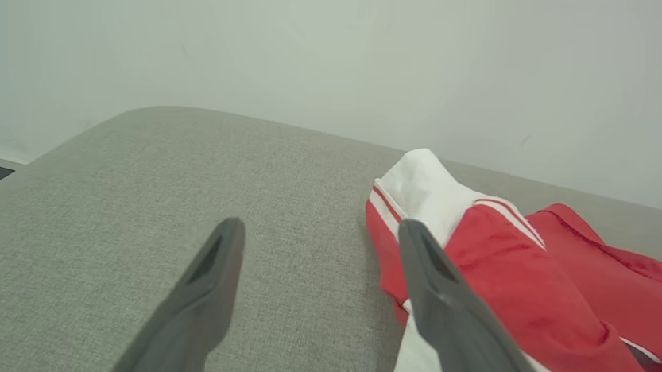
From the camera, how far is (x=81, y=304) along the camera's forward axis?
211 millimetres

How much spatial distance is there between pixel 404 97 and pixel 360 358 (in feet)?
1.589

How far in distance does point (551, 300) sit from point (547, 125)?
52.2cm

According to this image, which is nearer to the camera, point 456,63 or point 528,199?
point 528,199

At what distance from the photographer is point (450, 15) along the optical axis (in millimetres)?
565

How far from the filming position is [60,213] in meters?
0.274

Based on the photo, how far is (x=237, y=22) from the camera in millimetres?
593

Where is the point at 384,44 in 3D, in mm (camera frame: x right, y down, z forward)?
(78, -213, 591)

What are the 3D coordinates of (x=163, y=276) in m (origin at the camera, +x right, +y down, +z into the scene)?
(-0.106, 0.057, 0.237)

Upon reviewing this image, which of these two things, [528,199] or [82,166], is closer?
[82,166]

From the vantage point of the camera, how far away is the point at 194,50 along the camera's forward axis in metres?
0.619

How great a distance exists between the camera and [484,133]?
64.5cm

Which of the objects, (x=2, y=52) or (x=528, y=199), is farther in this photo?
(x=2, y=52)

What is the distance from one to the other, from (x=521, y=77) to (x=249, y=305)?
549 millimetres

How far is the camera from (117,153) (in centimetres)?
36.1

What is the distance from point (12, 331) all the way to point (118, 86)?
0.570 meters

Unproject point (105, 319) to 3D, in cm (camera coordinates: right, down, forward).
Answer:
(-12.6, 7.5, 20.6)

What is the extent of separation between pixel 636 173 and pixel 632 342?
0.538 metres

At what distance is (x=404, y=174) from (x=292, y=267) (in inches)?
3.88

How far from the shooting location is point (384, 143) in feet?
2.183

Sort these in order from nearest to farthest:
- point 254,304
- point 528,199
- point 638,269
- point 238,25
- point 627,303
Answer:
1. point 254,304
2. point 627,303
3. point 638,269
4. point 528,199
5. point 238,25

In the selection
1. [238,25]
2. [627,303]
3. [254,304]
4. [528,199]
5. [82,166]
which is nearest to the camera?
[254,304]

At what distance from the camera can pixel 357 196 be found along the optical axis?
1.141 ft
